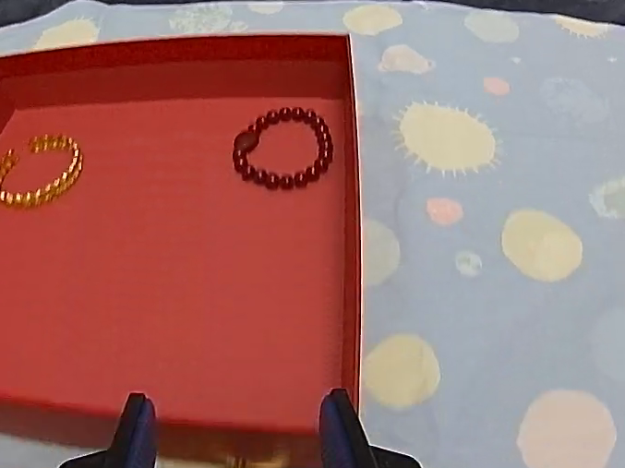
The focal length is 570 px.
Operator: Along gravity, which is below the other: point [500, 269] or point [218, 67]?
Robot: Point [500, 269]
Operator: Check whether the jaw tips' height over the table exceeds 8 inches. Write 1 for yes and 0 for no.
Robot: 0
